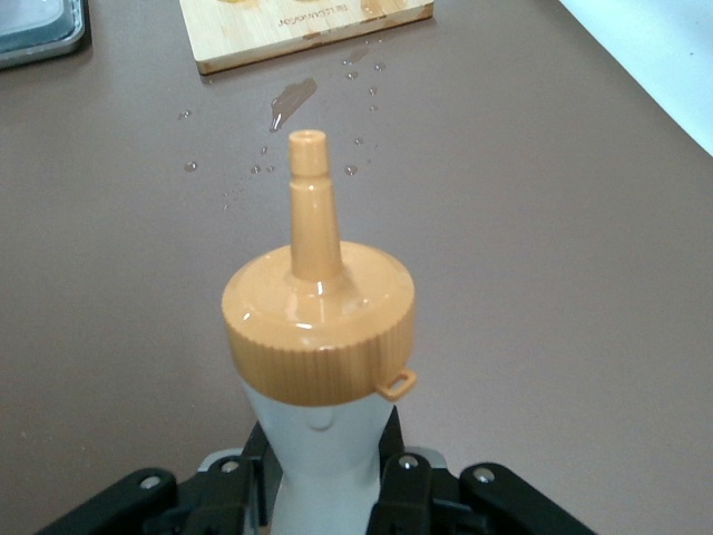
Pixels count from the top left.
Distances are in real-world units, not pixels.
### how far between the spot at x=70, y=487 and the spot at x=599, y=183
41.4 centimetres

### Could you tell me how far apart the spot at x=683, y=347 and the spot at x=422, y=376 really are?
16.8 centimetres

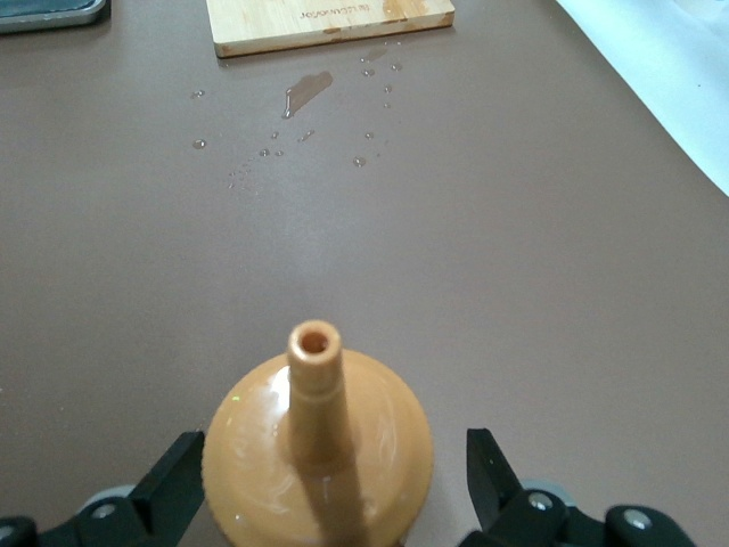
### how far between the spot at x=482, y=383 and the spot at x=607, y=397
7.7 centimetres

### Could you tell me how far apart the spot at x=73, y=141 and the spot at x=314, y=476 really are?
37.1 centimetres

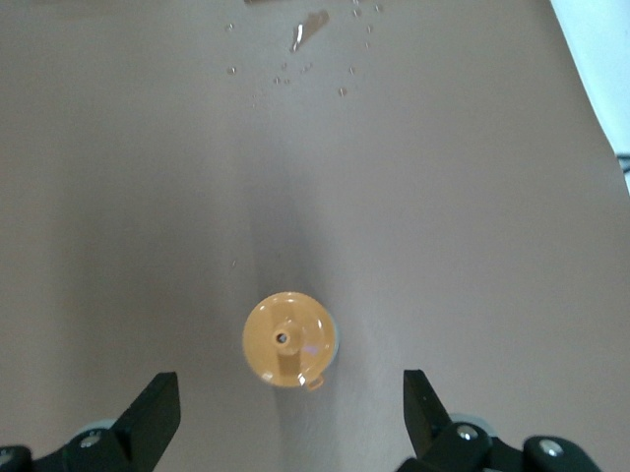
### how far between the spot at x=518, y=380 and the spot at x=397, y=118
29.5 centimetres

### Could you tell me how far apart the spot at x=567, y=285 and the spot at x=438, y=205 really are?
14.9 centimetres

